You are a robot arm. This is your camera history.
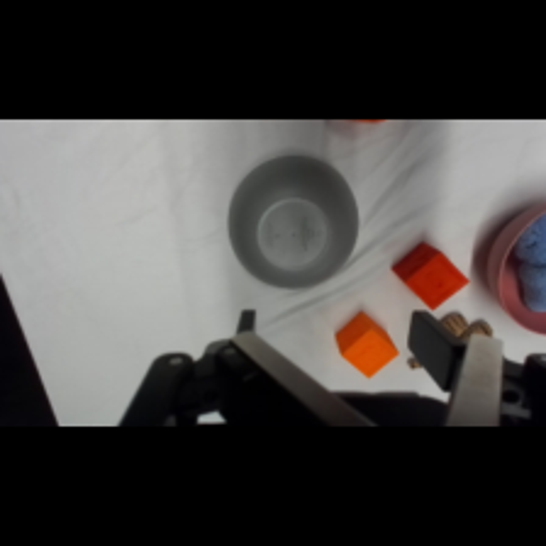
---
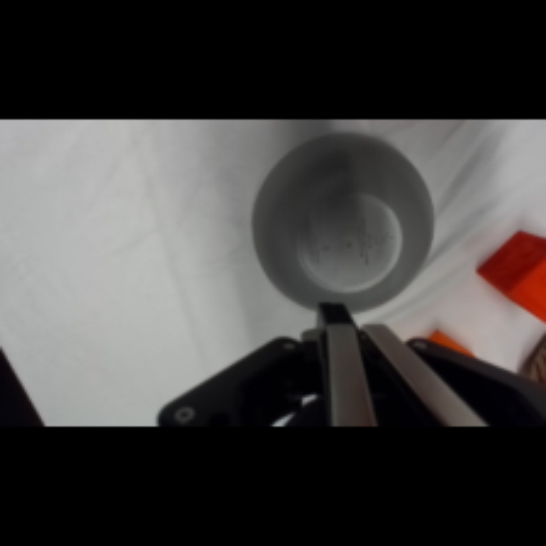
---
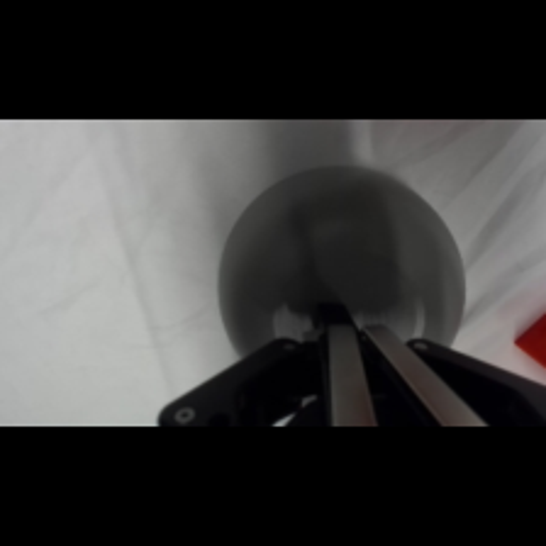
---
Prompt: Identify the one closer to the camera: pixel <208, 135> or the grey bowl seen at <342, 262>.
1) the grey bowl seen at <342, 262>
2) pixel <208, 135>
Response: 1

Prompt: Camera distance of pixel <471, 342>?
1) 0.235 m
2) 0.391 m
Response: 1

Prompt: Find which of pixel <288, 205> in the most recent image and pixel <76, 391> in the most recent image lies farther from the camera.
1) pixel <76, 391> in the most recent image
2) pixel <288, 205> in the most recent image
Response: 1

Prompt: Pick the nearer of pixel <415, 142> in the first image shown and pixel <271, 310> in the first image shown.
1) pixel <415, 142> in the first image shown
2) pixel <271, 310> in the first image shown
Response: 1

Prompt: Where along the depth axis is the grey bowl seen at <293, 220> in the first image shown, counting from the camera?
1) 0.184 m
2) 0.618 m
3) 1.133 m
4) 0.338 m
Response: 4

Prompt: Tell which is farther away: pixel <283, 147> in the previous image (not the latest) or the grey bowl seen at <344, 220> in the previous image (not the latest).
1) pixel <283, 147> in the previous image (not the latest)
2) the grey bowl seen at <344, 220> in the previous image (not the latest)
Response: 1

